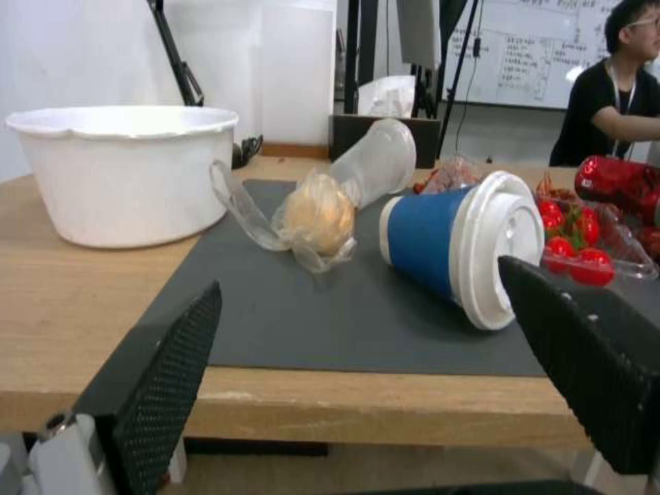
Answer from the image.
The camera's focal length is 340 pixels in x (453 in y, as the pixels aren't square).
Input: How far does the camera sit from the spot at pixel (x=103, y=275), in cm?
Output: 30.2 cm
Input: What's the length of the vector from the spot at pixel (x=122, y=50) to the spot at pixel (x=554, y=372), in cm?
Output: 89.2 cm
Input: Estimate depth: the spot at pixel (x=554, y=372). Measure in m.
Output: 0.091 m
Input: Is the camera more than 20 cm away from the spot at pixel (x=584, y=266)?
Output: yes
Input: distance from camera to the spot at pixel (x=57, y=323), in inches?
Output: 9.7 in
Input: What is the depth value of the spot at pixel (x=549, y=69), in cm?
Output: 241.1 cm
